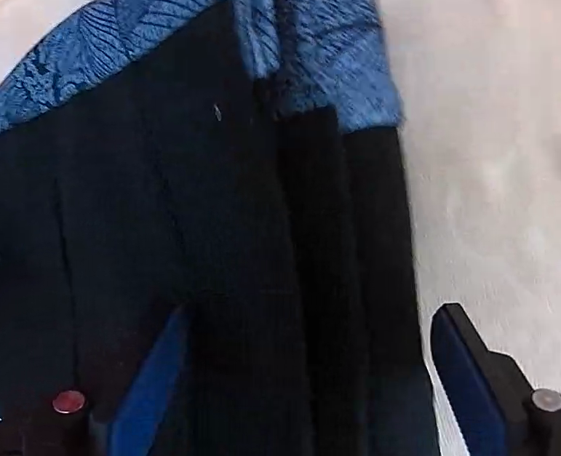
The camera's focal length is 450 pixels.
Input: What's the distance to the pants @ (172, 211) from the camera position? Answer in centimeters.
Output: Estimated at 11.6 centimeters.
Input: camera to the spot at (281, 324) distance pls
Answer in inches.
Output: Estimated at 4.1 inches.
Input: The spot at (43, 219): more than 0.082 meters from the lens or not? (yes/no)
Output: yes
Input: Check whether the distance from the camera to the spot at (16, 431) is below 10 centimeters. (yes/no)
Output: yes
